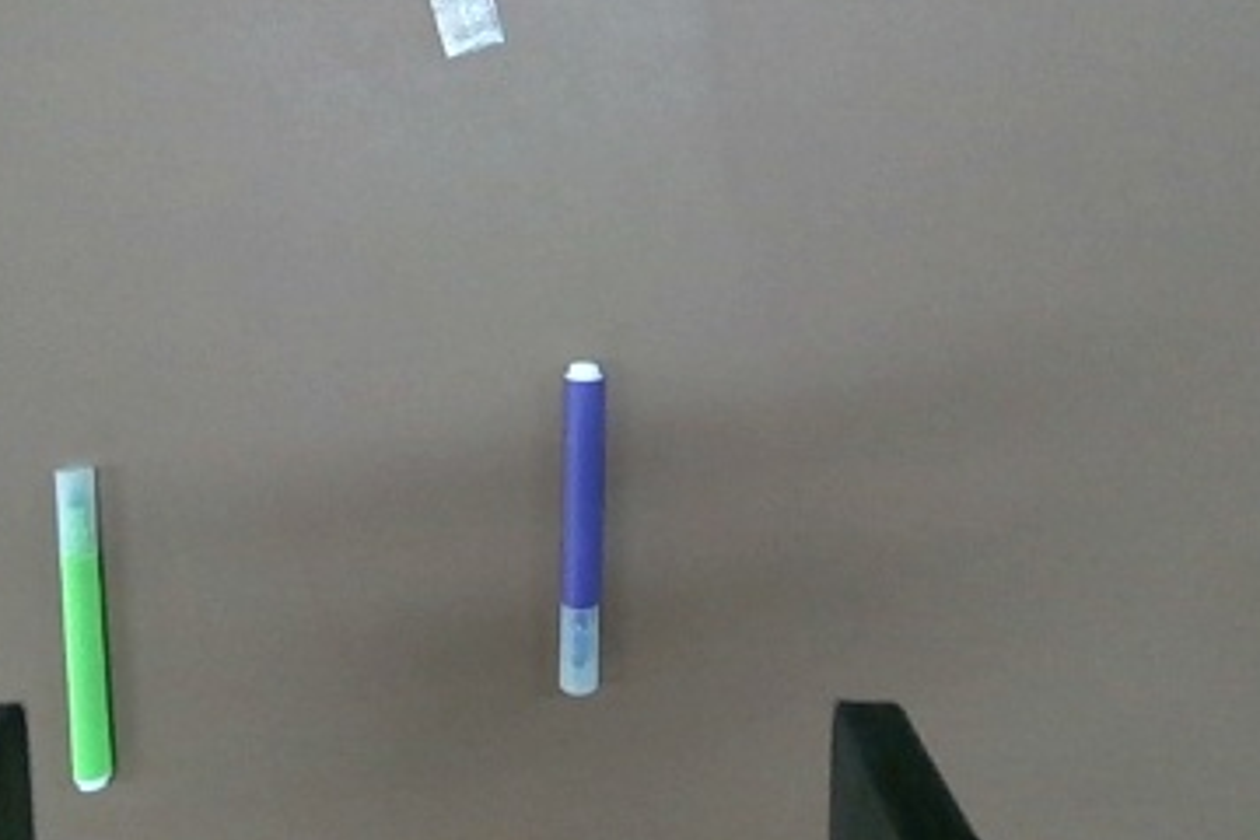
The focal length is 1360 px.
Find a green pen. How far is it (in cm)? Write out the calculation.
Pixel: (75, 484)
Opposite edges: (75, 466), (94, 788)
Apparent span = √((94 - 75)² + (788 - 466)²) = 323 px
True span ≈ 13.3 cm
Distance from the camera = focal length × true span / apparent span = 1360 × 13.3 / 323 = 56.0 cm
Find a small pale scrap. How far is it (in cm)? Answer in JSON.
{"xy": [463, 5], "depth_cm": 54.0}
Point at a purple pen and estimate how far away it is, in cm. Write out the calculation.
Pixel: (582, 390)
Opposite edges: (579, 694), (586, 362)
Apparent span = √((586 - 579)² + (694 - 362)²) = 332 px
True span ≈ 13.6 cm
Distance from the camera = focal length × true span / apparent span = 1360 × 13.6 / 332 = 55.7 cm
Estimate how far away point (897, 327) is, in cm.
53.8
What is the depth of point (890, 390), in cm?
53.9
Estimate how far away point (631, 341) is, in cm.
54.3
